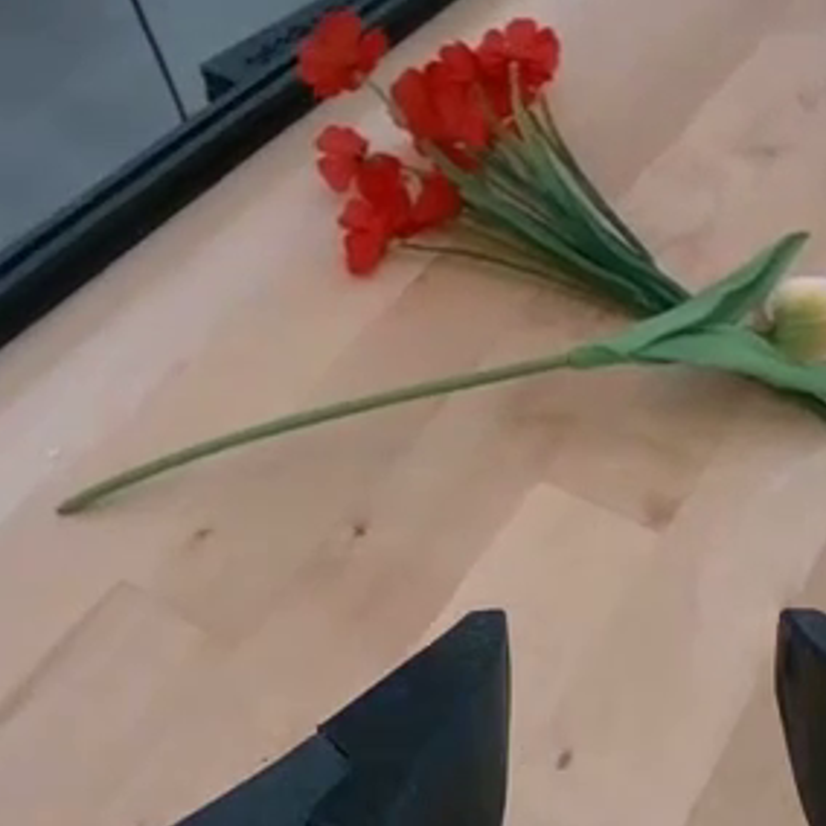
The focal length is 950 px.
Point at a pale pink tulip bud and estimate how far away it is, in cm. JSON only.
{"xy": [824, 321], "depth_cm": 33.2}
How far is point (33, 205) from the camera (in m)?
1.861
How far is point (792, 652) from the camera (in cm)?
10.0
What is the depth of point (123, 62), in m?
2.181
